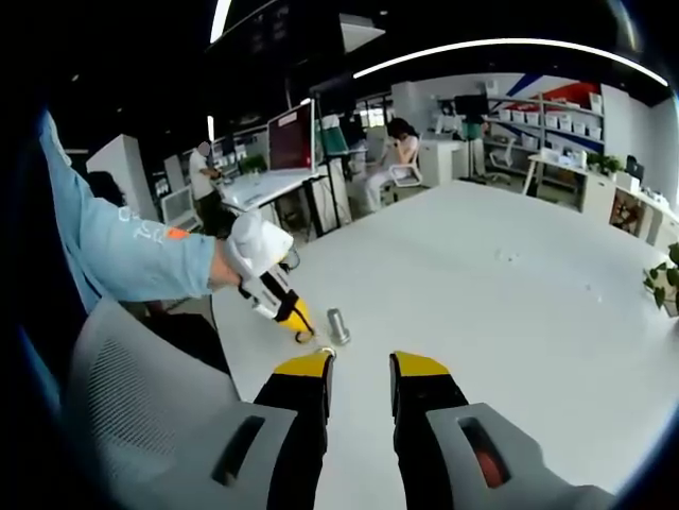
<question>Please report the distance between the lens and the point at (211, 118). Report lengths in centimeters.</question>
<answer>380.7cm.</answer>
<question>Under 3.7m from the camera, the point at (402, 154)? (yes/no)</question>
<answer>yes</answer>
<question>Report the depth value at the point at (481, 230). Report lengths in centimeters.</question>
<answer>About 57.9cm from the camera.</answer>
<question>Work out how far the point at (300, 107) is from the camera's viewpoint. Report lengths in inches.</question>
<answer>I'd estimate 24.1in.</answer>
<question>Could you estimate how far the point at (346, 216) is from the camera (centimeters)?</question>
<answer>Looks like 243.7cm.</answer>
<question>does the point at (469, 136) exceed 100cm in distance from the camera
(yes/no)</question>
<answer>yes</answer>
